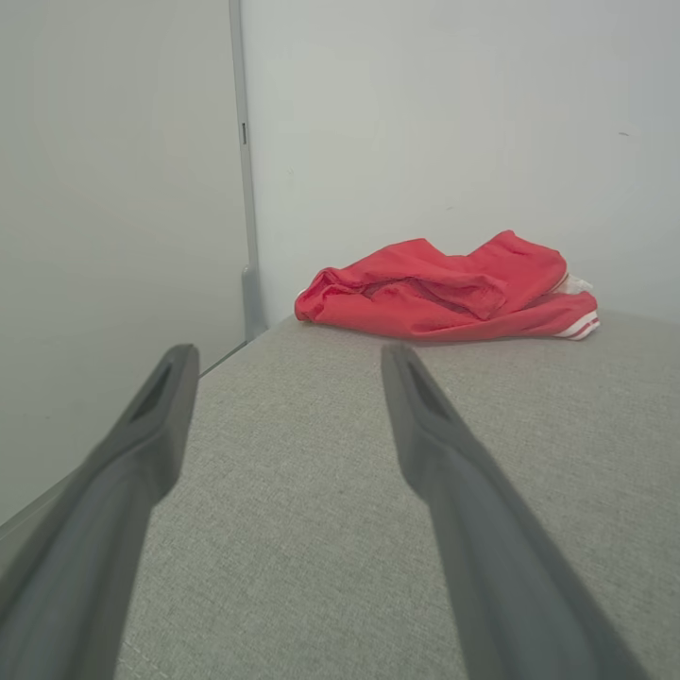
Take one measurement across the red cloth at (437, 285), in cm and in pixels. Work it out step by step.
Real span ≈ 25.5 cm
Opposite edges: (307, 288), (560, 284)
Span in the image = √((560 − 307)² + (288 − 284)²) = 253 px
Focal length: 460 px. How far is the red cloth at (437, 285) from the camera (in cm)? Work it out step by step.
Depth = focal length × real span / span in the image = 460 × 25.5 / 253 = 46.4 cm
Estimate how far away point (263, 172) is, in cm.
90.9
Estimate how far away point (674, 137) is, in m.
0.542
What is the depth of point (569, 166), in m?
0.618
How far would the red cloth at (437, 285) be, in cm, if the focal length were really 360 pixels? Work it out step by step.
Depth = focal length × real span / span in the image = 360 × 25.5 / 253 = 36.3 cm
